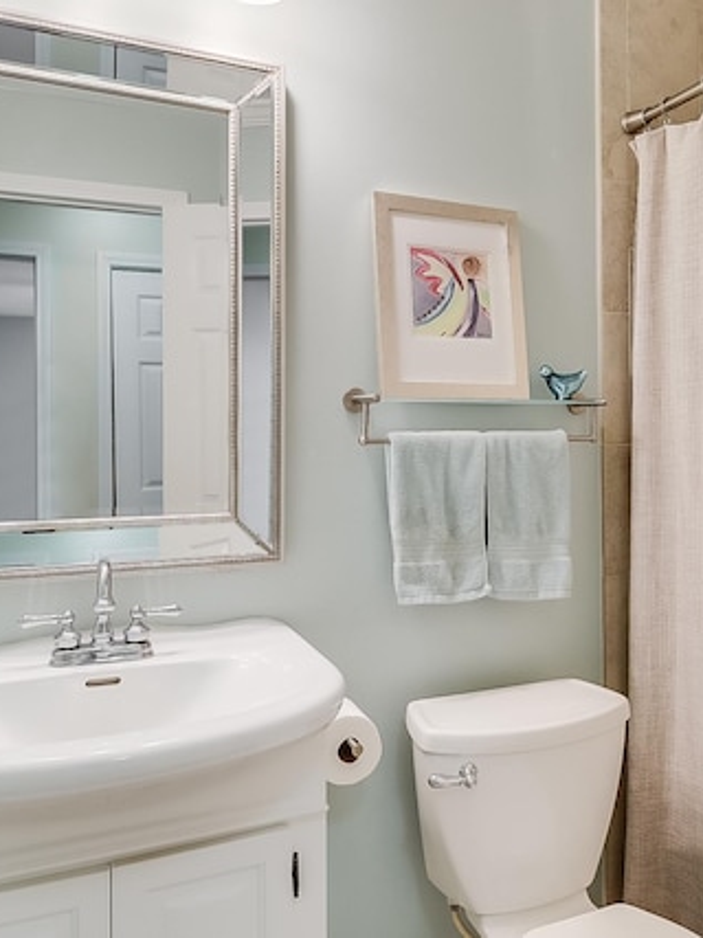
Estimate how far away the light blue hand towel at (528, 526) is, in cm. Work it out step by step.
Edge pixels: (529, 431), (528, 601)
Physical size ≈ 35.3 cm
Size in the image = sqrt((529 - 528)^2 + (601 - 431)^2) = 170 px
Focal length ≈ 740 px
Depth = focal length * physical size / size in the image = 740 * 35.3 / 170 = 153.7 cm
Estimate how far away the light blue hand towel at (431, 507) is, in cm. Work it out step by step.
Edge pixels: (435, 431), (439, 604)
Physical size ≈ 34.4 cm
Size in the image = sqrt((439 - 435)^2 + (604 - 431)^2) = 173 px
Depth = focal length * physical size / size in the image = 740 * 34.4 / 173 = 147.1 cm
